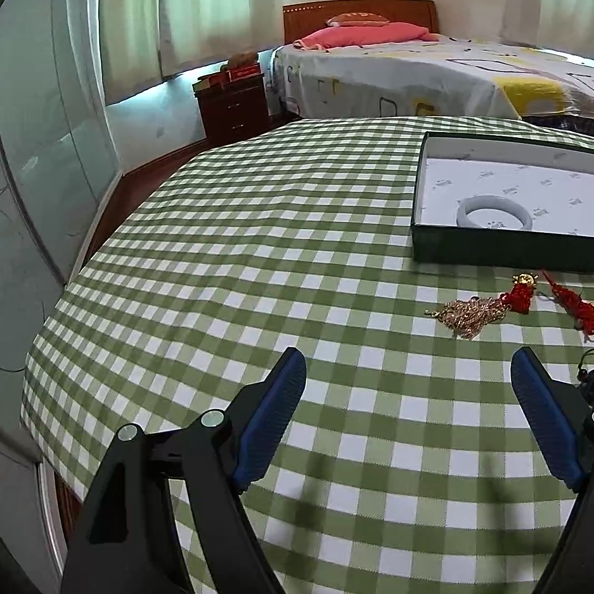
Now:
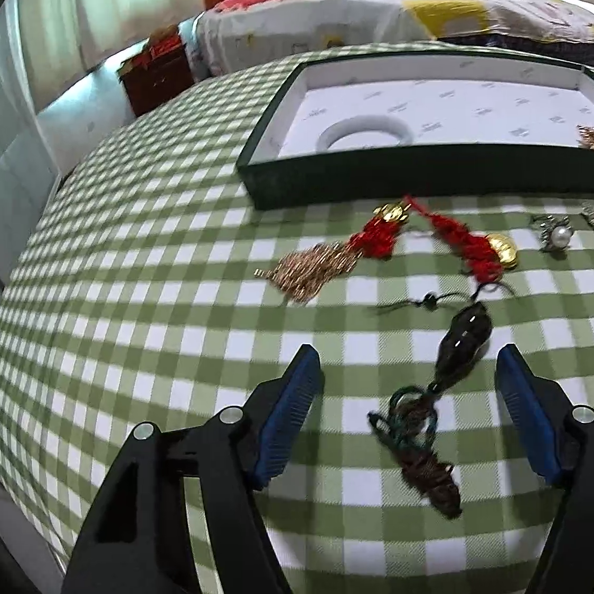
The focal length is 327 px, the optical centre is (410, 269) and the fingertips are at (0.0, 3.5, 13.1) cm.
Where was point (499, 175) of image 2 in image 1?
[592, 259]
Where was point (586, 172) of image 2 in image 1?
out of view
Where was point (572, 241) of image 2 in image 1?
out of view
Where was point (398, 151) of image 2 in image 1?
[528, 235]
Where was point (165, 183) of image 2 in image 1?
[303, 216]
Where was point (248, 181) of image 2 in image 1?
[415, 238]
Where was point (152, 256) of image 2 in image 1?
[309, 281]
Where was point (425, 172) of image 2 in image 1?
[544, 252]
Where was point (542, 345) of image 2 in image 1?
out of view
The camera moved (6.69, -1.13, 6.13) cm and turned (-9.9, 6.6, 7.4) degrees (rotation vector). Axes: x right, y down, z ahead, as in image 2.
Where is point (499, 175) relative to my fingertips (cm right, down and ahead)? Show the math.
Same point in image 1: (592, 259)
Lens distortion: too large to triangulate
Depth by eye ≈ 18.1 cm
Right of the camera ≈ 5.3 cm
Down from the camera ≈ -5.5 cm
From the fingertips = (right, down, depth) − fingertips = (5.3, -5.5, 18.1) − (0.0, 3.5, 13.1) = (5.3, -9.0, 5.0) cm
Is that point where the fingertips would close? no
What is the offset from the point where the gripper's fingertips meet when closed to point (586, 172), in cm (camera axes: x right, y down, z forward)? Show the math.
Same point in image 1: out of view, so can't triangulate
Depth by eye ≈ 18.0 cm
Right of the camera ≈ 11.3 cm
Down from the camera ≈ -6.2 cm
From the fingertips = (right, down, depth) − fingertips = (11.3, -6.2, 18.0) − (0.0, 3.5, 13.1) = (11.3, -9.7, 4.9) cm
Is that point where the fingertips would close? no
